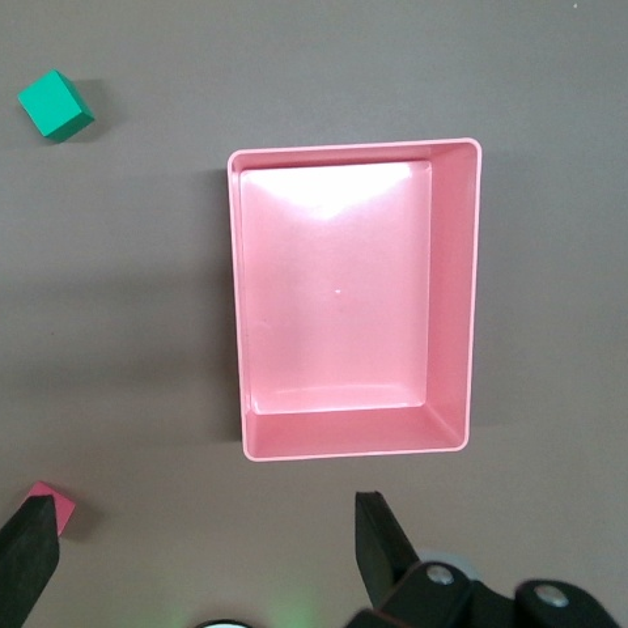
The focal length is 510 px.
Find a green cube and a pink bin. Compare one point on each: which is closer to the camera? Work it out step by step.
Green cube: at (51, 101), depth ~ 51.1 cm
Pink bin: at (355, 238), depth ~ 59.1 cm
Depths: 51.1 < 59.1
Closer to the camera: green cube
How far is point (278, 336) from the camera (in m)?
0.62
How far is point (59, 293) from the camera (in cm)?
60.9
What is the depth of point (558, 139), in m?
0.56
